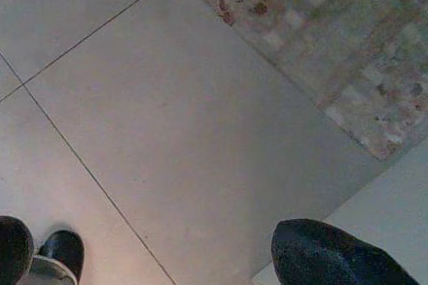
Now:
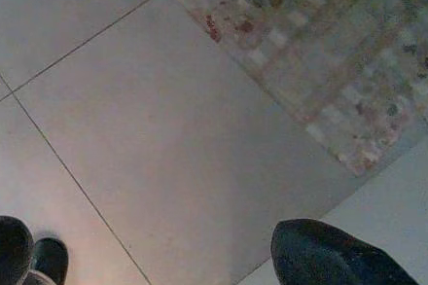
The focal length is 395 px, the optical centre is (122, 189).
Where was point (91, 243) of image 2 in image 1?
[107, 234]
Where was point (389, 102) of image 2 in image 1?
[413, 81]
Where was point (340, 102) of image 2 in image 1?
[361, 83]
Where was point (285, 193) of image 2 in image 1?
[305, 178]
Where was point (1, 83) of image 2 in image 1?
[12, 75]
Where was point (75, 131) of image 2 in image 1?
[87, 122]
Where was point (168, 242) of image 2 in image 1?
[185, 232]
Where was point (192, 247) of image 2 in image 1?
[209, 236]
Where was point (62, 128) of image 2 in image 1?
[74, 119]
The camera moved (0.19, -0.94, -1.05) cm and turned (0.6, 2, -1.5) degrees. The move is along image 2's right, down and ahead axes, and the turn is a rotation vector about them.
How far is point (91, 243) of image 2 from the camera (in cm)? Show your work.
Match in image 1: (107, 234)
Lens distortion: small
Without the rotation = (107, 234) rotated by (-0.6, -2, 1.5) degrees = (92, 238)
Disparity in y = 238 − 243 = -5 px, too small to triangulate
Estimated depth ≈ 66.5 cm
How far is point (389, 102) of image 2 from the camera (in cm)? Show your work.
Match in image 1: (413, 81)
Lens distortion: small
Without the rotation = (413, 81) rotated by (-0.6, -2, 1.5) degrees = (394, 95)
Disparity in y = 95 − 102 = -7 px, too small to triangulate
Estimated depth ≈ 73.0 cm
